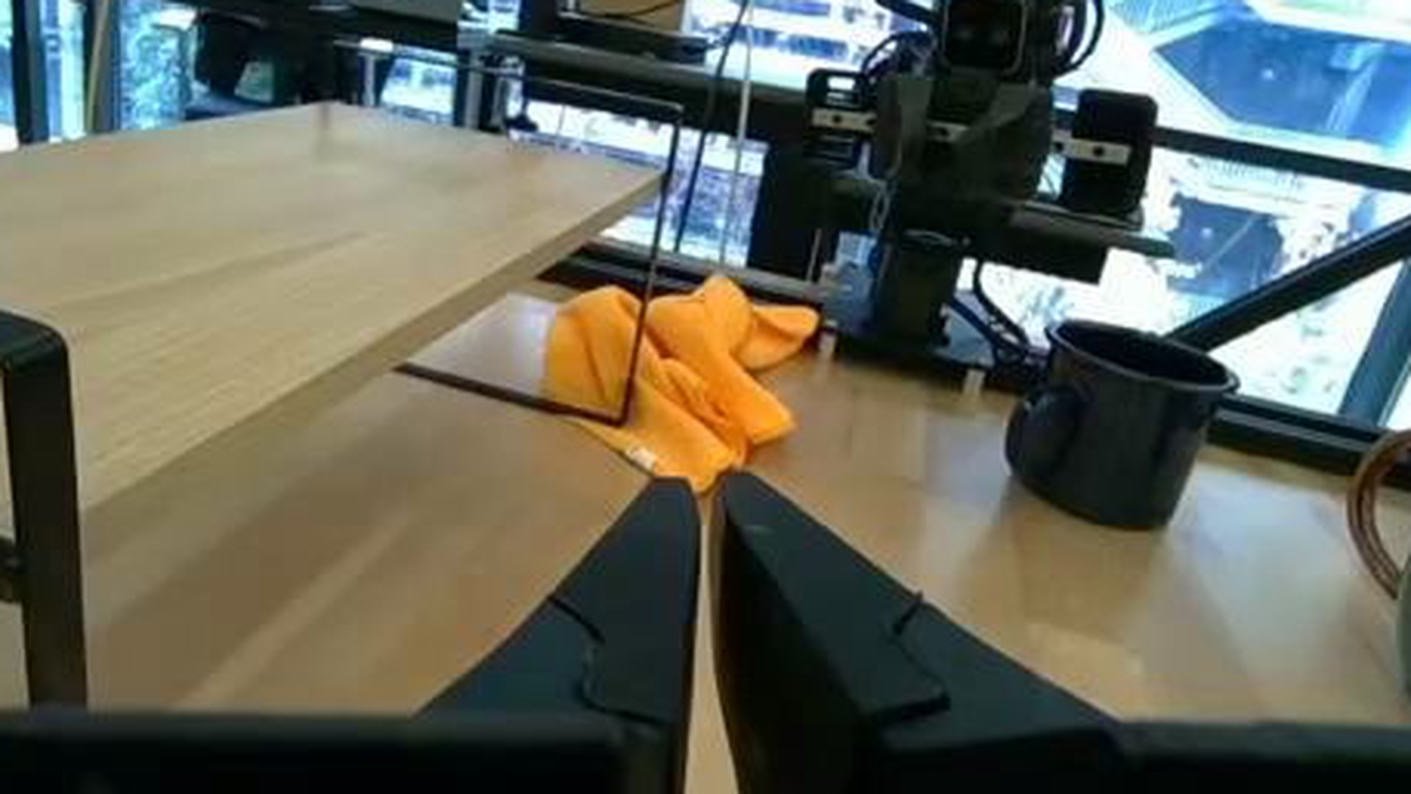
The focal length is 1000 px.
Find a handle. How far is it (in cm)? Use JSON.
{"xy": [1048, 412], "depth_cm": 55.5}
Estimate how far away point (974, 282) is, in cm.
75.6
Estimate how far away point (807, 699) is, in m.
0.073
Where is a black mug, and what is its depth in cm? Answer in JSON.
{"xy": [1109, 427], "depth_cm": 53.1}
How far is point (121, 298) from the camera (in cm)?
24.6
